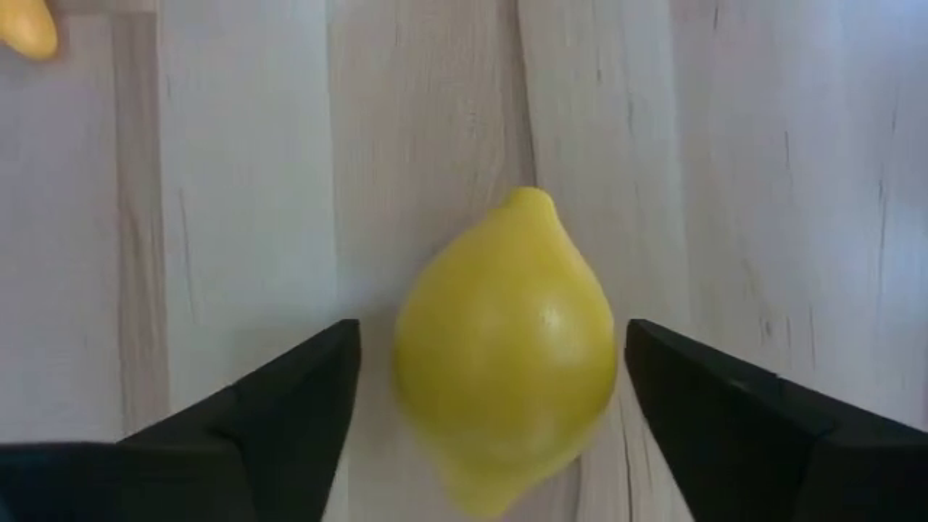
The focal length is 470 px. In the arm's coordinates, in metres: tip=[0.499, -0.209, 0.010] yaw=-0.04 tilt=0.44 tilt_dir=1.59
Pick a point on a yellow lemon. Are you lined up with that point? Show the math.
Yellow lemon: at (506, 369)
Spot straight below the gripper: (505, 341)
Error right in the image ≈ -0.002 m
Error up in the image ≈ -0.003 m
Image right, in the arm's axes = (cos(yaw), sin(yaw)) = (cos(-0.04), sin(-0.04)) = (0.999, -0.040)
Image up, in the arm's axes = (-sin(yaw), cos(yaw)) = (0.040, 0.999)
Move = error right × image right + error up × image up = -0.002 × (0.999, -0.040) + (-0.003) × (0.040, 0.999) = (-0.002, -0.003) m
Target = tip + move = (0.499, -0.209) + (-0.002, -0.003) = (0.497, -0.212) m
Length of the move = √((-0.002)² + (-0.003)²) = 0.004 m
Lined up (within 0.02 m)? 0.004 < 0.02, so yes
